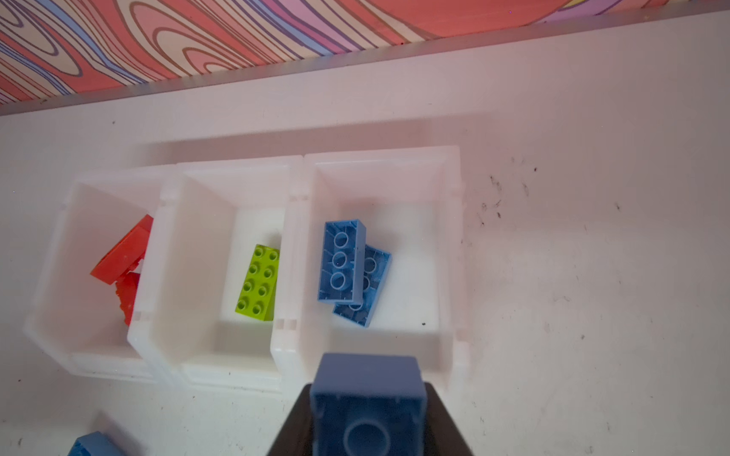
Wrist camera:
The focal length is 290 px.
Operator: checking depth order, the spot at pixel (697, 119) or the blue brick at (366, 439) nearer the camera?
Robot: I'd say the blue brick at (366, 439).
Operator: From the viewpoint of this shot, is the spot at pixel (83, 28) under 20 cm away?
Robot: No
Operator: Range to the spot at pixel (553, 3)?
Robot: It's roughly 32 cm from the lens.
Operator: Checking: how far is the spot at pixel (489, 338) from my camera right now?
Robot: 24 cm, roughly.
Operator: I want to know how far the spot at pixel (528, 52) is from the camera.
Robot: 31 cm or so.
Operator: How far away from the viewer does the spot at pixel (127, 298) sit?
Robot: Estimated at 28 cm.
